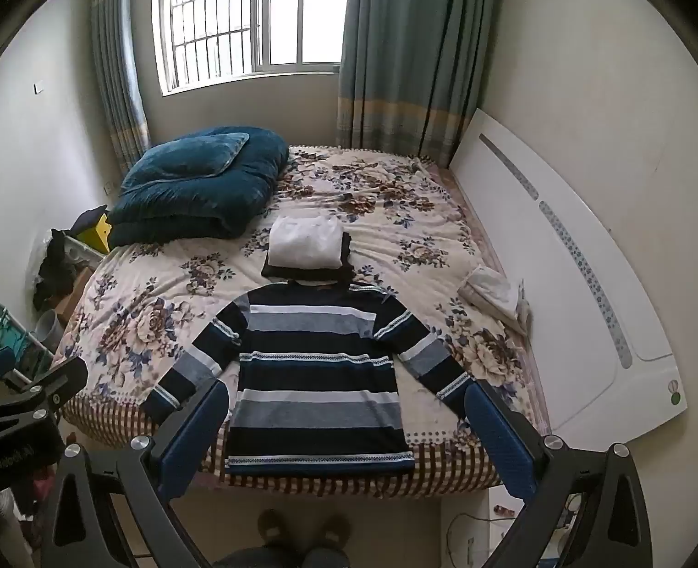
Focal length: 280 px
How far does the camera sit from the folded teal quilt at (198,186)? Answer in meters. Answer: 0.99 m
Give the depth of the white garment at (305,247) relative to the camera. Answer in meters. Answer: 0.96 m
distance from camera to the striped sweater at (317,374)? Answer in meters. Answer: 0.74 m
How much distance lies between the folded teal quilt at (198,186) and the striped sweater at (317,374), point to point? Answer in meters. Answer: 0.87 m
